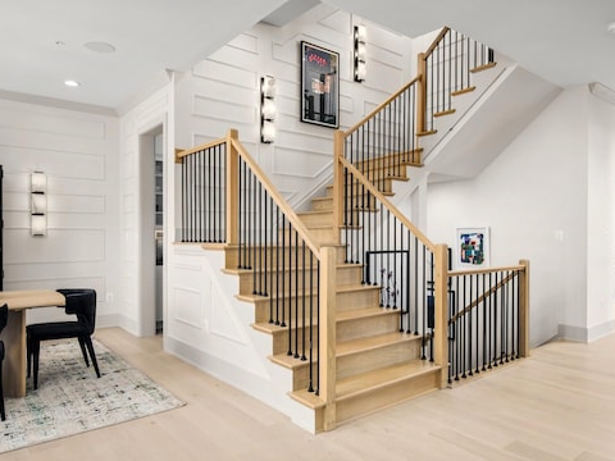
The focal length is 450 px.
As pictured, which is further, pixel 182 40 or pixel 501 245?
pixel 501 245

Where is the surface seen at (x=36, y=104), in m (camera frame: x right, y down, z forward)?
(-3.38, -1.58, 5.80)

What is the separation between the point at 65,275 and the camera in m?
5.99

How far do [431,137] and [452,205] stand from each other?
165cm

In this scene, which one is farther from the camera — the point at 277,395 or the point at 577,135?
the point at 577,135

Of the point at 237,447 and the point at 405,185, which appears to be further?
the point at 405,185

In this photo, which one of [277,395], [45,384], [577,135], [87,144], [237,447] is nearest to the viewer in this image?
[237,447]

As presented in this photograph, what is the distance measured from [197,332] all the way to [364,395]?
1.90 meters

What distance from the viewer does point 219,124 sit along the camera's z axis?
519 cm

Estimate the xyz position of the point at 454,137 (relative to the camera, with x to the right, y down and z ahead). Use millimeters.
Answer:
(1787, -1129, 5338)

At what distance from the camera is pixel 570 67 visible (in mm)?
4549

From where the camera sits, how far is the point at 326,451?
2623 millimetres

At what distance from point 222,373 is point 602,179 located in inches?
196

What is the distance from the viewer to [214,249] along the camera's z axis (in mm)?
4055

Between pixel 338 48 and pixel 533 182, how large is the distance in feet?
10.6

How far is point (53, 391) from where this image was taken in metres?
3.76

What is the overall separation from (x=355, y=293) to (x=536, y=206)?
3.02 metres

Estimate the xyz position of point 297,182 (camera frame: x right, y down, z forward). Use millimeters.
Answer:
(-118, -627, 5853)

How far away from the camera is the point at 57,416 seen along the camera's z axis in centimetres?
324

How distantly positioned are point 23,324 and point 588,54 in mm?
5566

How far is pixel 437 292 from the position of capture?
3627mm

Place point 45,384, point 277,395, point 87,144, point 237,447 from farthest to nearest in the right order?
1. point 87,144
2. point 45,384
3. point 277,395
4. point 237,447

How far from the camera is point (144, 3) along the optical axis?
11.3ft
